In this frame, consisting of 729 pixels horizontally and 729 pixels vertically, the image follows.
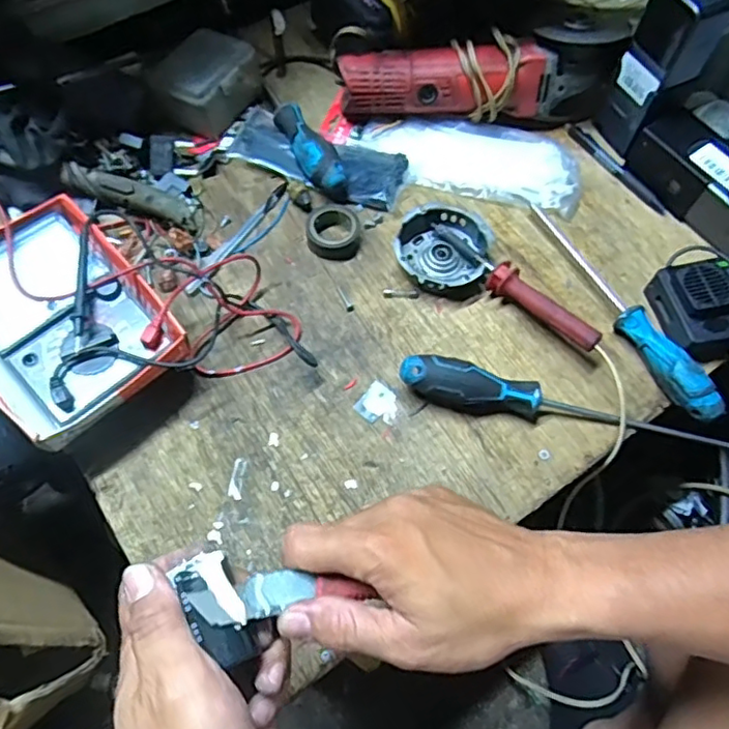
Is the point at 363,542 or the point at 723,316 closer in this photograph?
the point at 363,542

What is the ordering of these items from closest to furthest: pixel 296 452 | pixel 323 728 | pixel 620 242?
1. pixel 296 452
2. pixel 620 242
3. pixel 323 728

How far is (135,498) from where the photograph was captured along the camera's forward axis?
0.476 m

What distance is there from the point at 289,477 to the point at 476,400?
0.525 ft

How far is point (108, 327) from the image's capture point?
0.468 meters

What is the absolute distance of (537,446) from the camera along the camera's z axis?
496 mm

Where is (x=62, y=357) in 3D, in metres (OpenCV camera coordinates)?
(-0.219, -0.005, 0.455)

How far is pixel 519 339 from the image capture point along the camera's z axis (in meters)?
0.539

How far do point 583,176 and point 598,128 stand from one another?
0.072 meters

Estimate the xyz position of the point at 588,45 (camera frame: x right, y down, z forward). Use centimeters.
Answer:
(21.0, -29.9, 57.0)

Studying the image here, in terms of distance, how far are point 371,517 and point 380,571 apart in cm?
3.2

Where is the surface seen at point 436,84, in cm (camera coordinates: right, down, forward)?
(7.0, -27.3, 59.9)

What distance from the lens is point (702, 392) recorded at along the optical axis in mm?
486

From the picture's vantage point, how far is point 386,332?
54.2 cm

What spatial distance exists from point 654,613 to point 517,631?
0.064m

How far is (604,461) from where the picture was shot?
1.657 feet

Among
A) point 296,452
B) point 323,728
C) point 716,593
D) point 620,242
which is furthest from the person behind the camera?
point 323,728

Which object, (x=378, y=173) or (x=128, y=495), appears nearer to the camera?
(x=128, y=495)

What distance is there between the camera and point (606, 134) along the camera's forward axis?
0.636m

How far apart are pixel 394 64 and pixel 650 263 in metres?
0.311

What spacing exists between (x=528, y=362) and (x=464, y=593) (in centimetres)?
28.2

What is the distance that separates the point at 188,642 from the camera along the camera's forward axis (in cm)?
27.5

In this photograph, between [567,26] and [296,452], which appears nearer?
[296,452]
